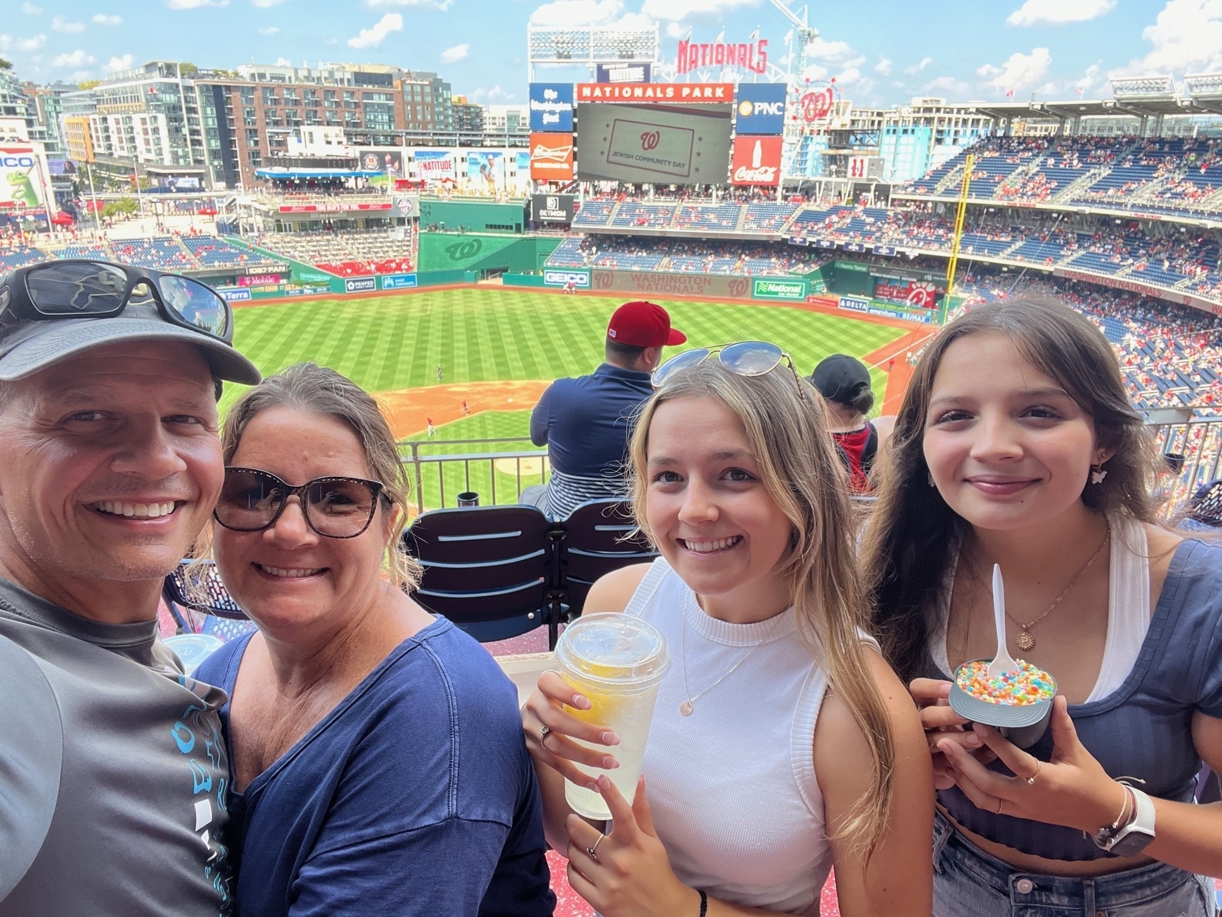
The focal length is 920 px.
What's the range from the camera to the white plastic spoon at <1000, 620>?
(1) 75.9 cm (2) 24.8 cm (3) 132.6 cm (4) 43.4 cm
(1)

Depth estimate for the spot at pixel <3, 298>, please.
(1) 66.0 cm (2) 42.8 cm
(1)

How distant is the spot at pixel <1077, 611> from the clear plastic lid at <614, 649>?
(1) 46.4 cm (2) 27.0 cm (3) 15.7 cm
(1)

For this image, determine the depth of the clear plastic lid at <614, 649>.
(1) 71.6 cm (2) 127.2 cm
(1)

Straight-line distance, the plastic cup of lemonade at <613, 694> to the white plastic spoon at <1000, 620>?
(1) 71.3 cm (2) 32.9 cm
(2)

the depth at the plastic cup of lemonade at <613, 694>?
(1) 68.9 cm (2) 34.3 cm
(1)

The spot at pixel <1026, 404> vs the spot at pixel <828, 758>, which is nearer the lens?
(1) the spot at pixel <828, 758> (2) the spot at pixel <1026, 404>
(1)

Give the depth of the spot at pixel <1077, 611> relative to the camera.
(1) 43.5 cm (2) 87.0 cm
(2)

